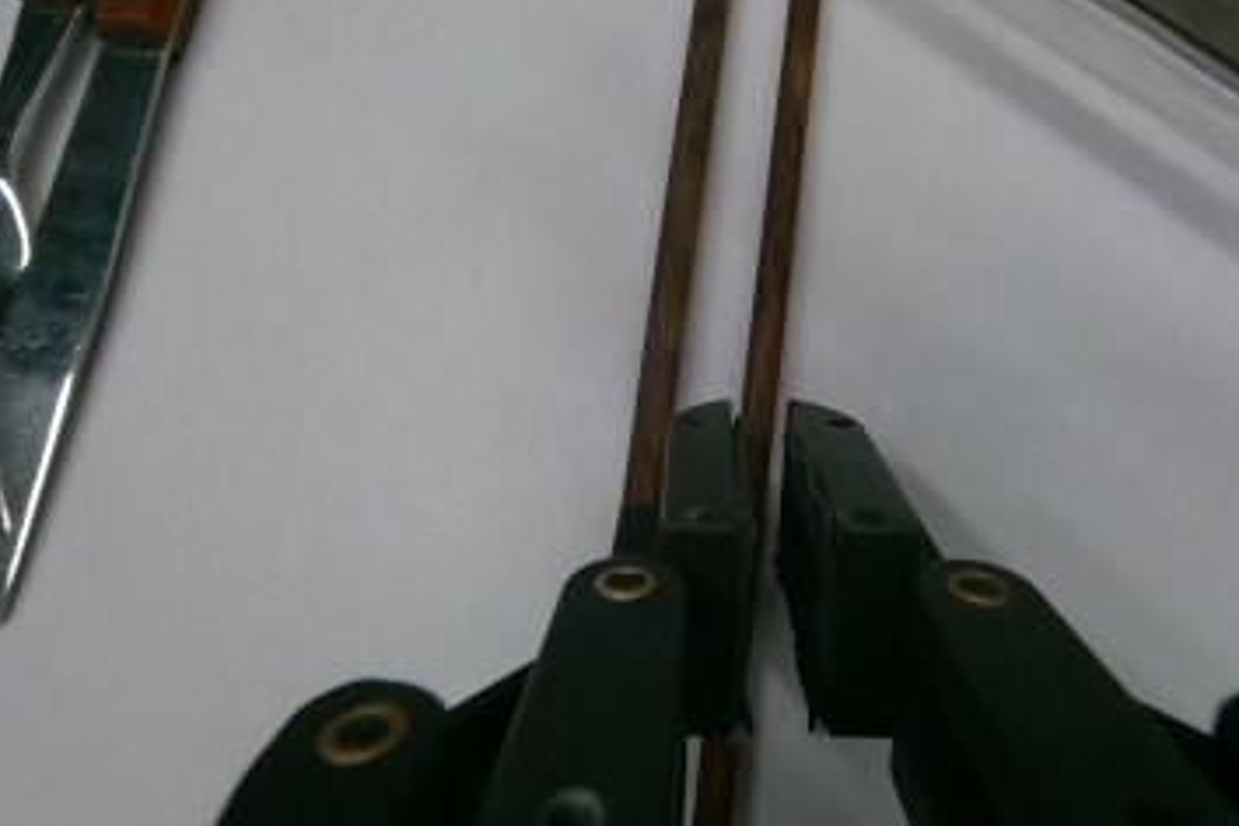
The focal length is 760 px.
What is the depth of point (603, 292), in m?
0.128
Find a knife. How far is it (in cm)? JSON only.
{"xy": [29, 386], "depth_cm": 12.5}
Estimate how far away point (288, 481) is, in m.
0.119
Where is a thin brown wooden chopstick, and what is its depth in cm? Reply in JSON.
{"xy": [799, 61], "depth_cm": 14.2}
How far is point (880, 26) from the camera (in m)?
0.145
